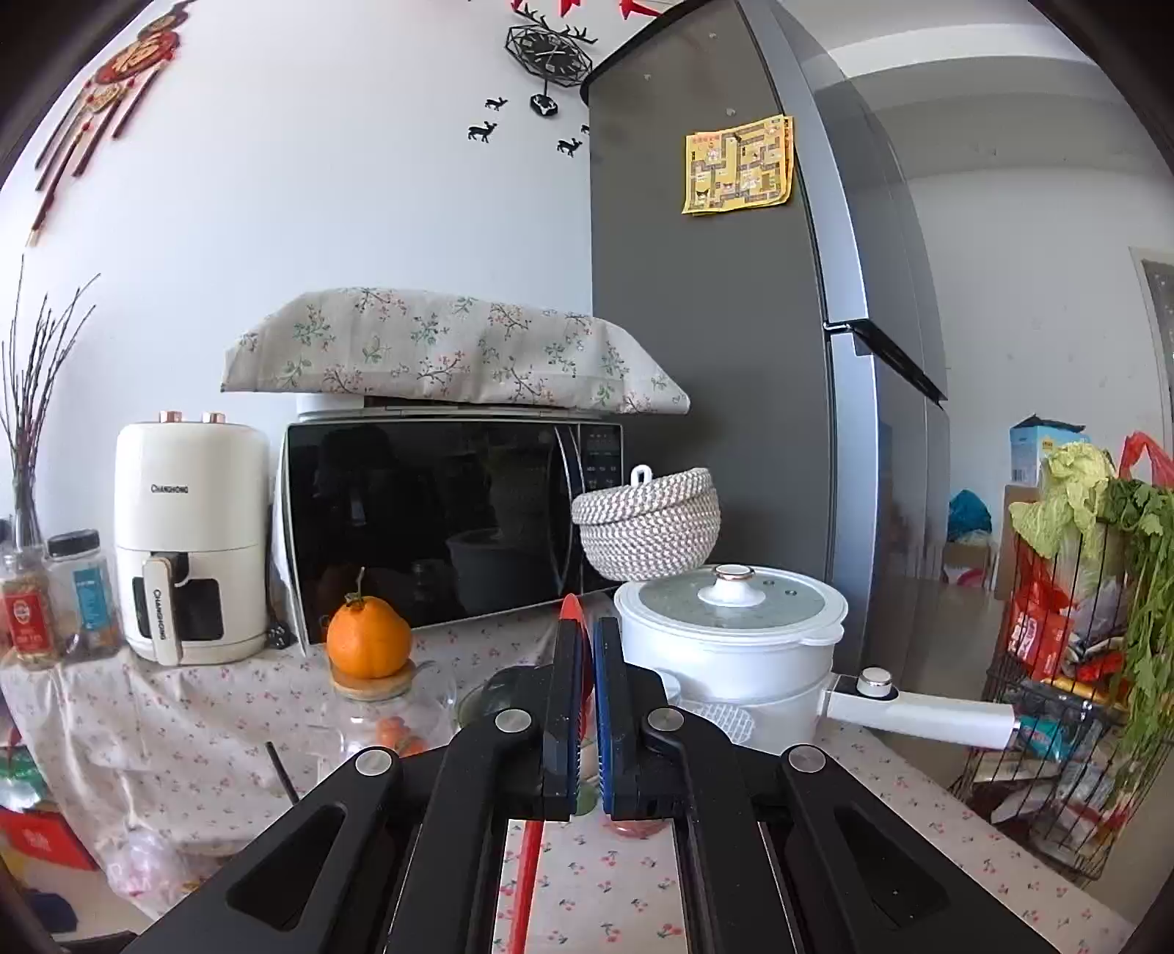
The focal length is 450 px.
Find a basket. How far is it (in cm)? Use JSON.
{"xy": [650, 528], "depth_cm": 45.3}
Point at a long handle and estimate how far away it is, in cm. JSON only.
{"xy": [910, 713], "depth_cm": 30.1}
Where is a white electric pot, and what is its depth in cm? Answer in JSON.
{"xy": [752, 637], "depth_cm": 32.6}
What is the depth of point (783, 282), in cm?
58.1
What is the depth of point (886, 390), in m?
0.530
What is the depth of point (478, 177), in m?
0.768
